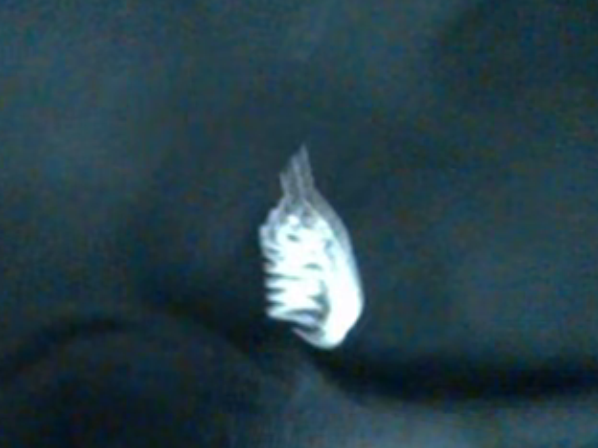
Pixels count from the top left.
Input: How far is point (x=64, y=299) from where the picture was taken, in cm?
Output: 15.4 cm.
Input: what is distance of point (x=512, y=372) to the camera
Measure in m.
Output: 0.202 m.
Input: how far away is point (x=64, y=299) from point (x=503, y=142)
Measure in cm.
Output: 15.1 cm.
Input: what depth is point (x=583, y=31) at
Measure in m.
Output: 0.238 m.
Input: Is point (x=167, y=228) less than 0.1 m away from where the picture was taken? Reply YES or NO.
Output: NO.
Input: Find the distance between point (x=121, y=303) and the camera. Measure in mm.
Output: 159 mm.
